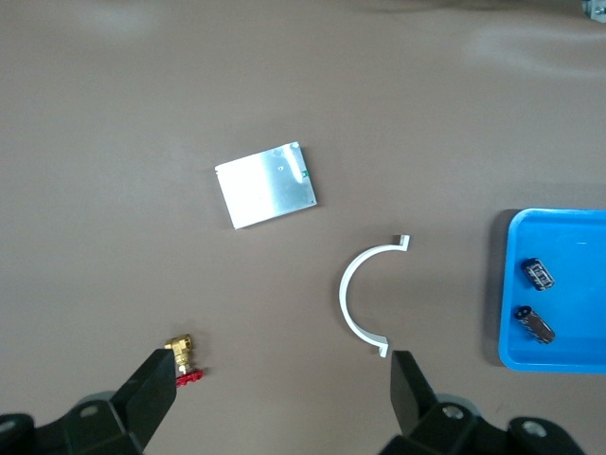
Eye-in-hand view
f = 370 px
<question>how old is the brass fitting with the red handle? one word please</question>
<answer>unknown</answer>
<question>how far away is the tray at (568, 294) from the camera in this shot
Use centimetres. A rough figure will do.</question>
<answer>61 centimetres</answer>
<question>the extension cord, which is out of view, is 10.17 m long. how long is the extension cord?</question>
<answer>the extension cord is 10.17 m long.</answer>
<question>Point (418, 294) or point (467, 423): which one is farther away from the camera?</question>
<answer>point (418, 294)</answer>
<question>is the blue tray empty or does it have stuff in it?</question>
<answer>has stuff in it</answer>
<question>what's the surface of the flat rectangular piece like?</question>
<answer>it's smooth and shiny, like silvery metal.</answer>
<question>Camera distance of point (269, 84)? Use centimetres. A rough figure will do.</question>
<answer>58 centimetres</answer>
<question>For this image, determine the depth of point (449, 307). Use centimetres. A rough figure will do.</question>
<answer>61 centimetres</answer>
